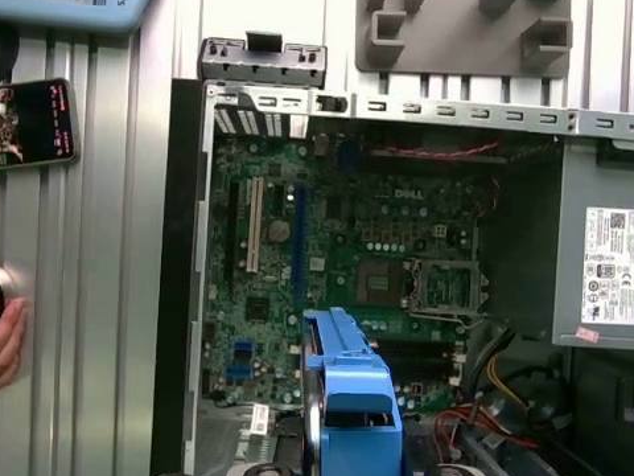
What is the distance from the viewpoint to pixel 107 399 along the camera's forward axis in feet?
1.599

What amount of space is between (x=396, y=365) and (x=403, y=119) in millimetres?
245

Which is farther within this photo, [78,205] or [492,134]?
[78,205]

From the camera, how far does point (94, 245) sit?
490 mm

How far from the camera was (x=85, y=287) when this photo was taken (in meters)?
0.489

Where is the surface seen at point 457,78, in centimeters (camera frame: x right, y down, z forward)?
(13.5, -15.3, 50.7)

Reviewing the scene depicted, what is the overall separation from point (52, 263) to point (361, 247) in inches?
11.50

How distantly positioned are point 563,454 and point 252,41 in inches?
16.67

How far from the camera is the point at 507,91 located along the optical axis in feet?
1.681

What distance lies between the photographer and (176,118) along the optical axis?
0.323 meters

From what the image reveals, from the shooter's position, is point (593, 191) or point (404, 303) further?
point (404, 303)

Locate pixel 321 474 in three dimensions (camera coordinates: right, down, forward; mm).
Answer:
(1, 60, 131)

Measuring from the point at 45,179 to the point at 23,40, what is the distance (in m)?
0.133

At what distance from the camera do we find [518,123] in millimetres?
333

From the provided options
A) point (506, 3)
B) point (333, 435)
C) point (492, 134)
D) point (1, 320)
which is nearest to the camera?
point (333, 435)

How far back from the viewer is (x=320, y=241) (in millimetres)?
483

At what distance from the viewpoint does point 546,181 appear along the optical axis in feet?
1.224

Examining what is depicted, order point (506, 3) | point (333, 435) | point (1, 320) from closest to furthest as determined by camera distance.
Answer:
point (333, 435) < point (1, 320) < point (506, 3)

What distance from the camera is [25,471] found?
0.481 meters

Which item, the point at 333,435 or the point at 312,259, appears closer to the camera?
the point at 333,435

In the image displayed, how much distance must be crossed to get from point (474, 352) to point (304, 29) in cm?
34.7

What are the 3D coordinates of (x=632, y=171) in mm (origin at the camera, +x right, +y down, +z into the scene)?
(211, -45, 352)

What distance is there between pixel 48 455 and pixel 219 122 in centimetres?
35.2
